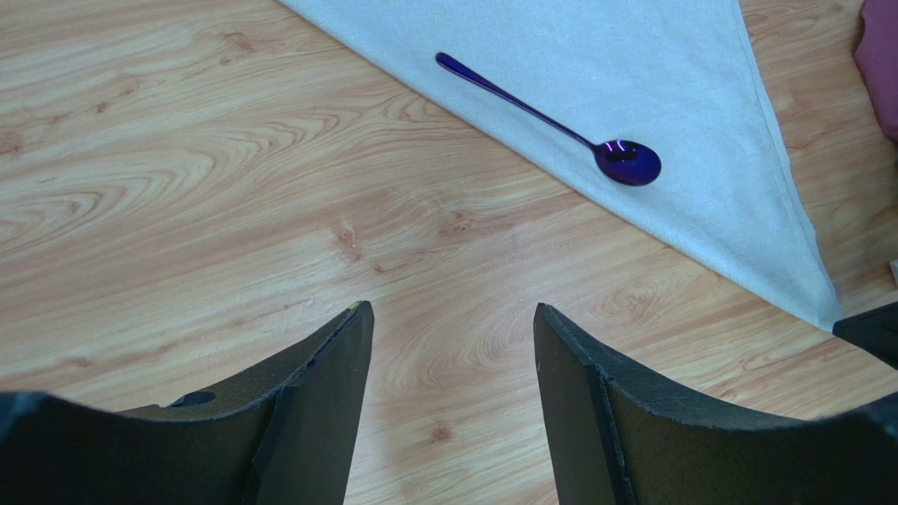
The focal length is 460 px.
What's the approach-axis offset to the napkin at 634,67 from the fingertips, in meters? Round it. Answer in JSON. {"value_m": 0.31}
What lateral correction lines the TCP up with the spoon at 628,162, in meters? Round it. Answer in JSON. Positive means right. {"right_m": 0.15}
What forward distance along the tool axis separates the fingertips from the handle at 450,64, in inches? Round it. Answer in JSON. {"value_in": 11}
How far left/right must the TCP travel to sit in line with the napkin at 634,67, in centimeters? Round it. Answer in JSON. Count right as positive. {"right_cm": 16}
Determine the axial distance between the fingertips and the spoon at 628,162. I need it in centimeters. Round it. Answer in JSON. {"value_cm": 23}
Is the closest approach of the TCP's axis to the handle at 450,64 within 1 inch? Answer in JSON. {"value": false}
